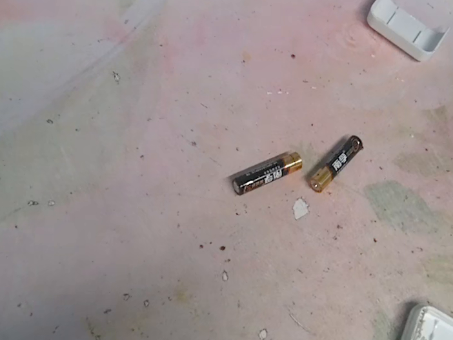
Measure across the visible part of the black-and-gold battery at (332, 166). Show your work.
Physical size ~ 4.6 cm
Endpoints: (311, 188), (360, 138)
Apparent size = sqrt((360 - 311)**2 + (188 - 138)**2) = 70 px
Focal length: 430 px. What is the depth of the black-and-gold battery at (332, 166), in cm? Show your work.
Depth = focal length * physical size / apparent size = 430 * 4.6 / 70 = 28.3 cm
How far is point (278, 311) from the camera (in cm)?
24.0
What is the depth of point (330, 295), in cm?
24.8
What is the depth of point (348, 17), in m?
0.321
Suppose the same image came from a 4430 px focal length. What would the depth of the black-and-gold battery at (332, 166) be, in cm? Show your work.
Depth = focal length * physical size / apparent size = 4430 * 4.6 / 70 = 291.1 cm
